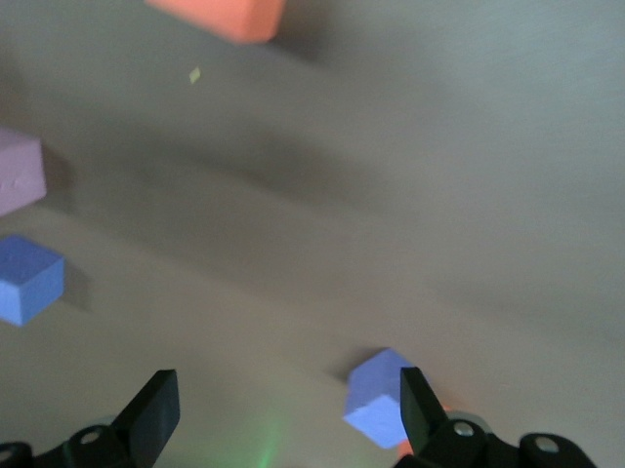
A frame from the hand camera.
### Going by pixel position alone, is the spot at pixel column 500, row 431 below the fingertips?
yes

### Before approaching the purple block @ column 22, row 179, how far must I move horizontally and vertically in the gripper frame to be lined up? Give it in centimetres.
25.6 left / 9.0 up

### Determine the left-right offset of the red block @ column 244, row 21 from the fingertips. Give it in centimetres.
2.8 left

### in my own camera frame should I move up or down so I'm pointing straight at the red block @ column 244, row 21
up

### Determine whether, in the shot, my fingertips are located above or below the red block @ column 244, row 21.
below

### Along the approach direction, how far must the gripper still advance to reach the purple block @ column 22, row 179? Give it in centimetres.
19.5

